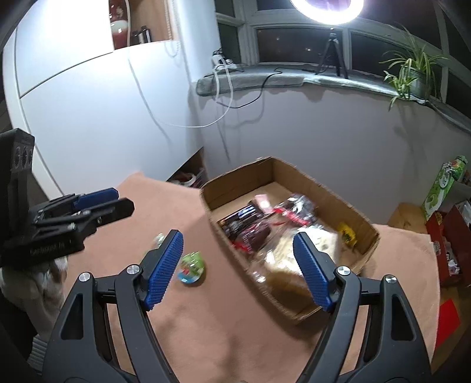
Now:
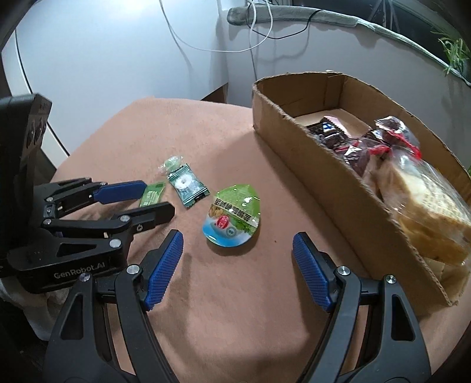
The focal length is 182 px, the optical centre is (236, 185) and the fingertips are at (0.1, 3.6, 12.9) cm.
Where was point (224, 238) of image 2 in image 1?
[186, 278]
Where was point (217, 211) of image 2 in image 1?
[183, 266]
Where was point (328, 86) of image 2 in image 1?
[260, 170]
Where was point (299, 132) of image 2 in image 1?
[215, 229]
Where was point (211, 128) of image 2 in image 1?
[182, 211]
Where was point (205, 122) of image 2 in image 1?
[178, 206]
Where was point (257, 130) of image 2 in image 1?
[208, 214]
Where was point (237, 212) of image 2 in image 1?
[192, 266]
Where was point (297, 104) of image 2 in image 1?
[235, 190]
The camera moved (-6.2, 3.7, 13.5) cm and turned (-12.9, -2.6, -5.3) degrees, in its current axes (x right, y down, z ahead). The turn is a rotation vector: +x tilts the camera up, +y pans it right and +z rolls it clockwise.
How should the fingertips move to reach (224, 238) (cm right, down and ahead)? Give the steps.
Match in image 1: (186, 278)
Lens distortion: too large to triangulate
Depth by eye ≈ 12.2 cm
Right of the camera = (x − centre x) × depth / focal length = (224 − 236) × 12.2 / 182 = -0.8 cm
Down from the camera = (y − centre y) × depth / focal length = (238 − 185) × 12.2 / 182 = 3.6 cm
Offset = (right, down, depth) − fingertips = (-0.8, 3.6, 12.2) − (0.1, 3.6, 12.9) = (-0.9, 0.0, -0.7) cm
If I closed now, would that point be between the fingertips? yes
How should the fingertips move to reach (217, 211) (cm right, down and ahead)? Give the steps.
Match in image 1: (183, 266)
Lens distortion: too large to triangulate
Depth by eye ≈ 13.0 cm
Right of the camera = (x − centre x) × depth / focal length = (217 − 236) × 13.0 / 182 = -1.4 cm
Down from the camera = (y − centre y) × depth / focal length = (211 − 185) × 13.0 / 182 = 1.9 cm
Offset = (right, down, depth) − fingertips = (-1.4, 1.9, 13.0) − (0.1, 3.6, 12.9) = (-1.5, -1.7, 0.1) cm
If I closed now, would that point be between the fingertips? maybe
